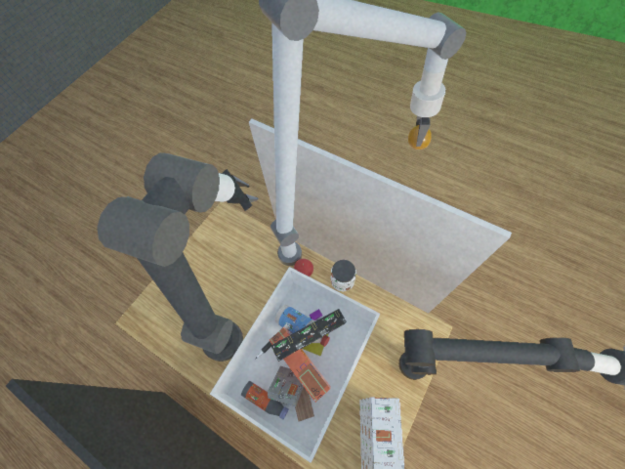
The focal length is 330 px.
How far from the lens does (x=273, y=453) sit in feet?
4.872

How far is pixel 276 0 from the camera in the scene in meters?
0.447

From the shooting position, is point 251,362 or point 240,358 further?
point 251,362

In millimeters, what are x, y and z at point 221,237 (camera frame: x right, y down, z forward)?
(-334, 12, 1195)

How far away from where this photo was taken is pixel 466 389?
5.165ft

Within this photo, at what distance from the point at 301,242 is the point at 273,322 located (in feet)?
2.971

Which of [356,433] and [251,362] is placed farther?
[251,362]

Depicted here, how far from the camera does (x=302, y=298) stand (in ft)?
3.524

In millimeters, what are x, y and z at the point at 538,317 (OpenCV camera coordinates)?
(1187, 433, 1717)

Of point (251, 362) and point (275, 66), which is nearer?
point (275, 66)

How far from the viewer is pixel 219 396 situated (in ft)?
2.771

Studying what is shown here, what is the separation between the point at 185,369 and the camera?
989mm

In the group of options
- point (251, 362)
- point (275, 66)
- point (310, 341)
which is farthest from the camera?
point (251, 362)

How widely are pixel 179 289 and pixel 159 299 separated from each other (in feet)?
1.750

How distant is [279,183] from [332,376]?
1.922ft

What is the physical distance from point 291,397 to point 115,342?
1347 millimetres

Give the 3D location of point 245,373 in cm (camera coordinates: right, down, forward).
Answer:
(-19.9, 41.4, 97.4)

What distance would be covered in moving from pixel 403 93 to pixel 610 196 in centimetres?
152.3

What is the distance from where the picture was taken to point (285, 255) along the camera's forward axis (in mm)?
1099

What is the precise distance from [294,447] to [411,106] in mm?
903

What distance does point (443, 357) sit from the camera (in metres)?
0.694

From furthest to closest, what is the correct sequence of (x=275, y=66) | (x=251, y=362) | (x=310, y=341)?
(x=251, y=362)
(x=310, y=341)
(x=275, y=66)

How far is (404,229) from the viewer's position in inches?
47.66
